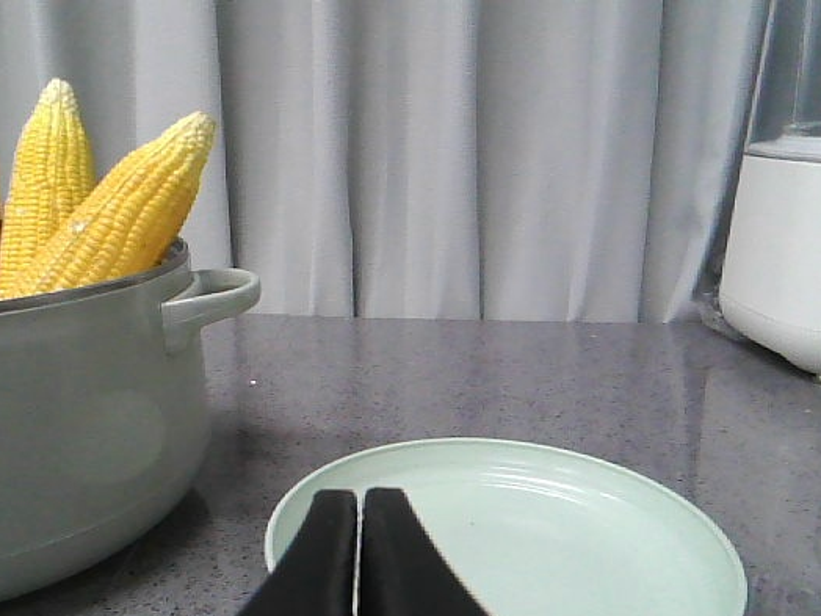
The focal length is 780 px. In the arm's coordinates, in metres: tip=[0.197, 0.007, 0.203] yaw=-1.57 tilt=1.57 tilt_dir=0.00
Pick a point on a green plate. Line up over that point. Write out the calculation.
Green plate: pixel (707, 602)
Spot straight below the gripper: below the image
Gap right in the image ≈ 0.136 m
Gap up in the image ≈ 0.146 m
Image right, in the arm's axes = (cos(yaw), sin(yaw)) = (cos(-1.57), sin(-1.57)) = (0.001, -1.000)
Image up, in the arm's axes = (-sin(yaw), cos(yaw)) = (1.000, 0.001)
Move = gap right × image right + gap up × image up = 0.136 × (0.001, -1.000) + 0.146 × (1.000, 0.001) = (0.146, -0.136) m
New position = tip + move = (0.197, 0.007) + (0.146, -0.136) = (0.343, -0.129) m
Distance to move = √(0.146² + (-0.136)²) = 0.200 m
Lined up before the move (within 0.02 m)? 0.200 ≥ 0.02, so no
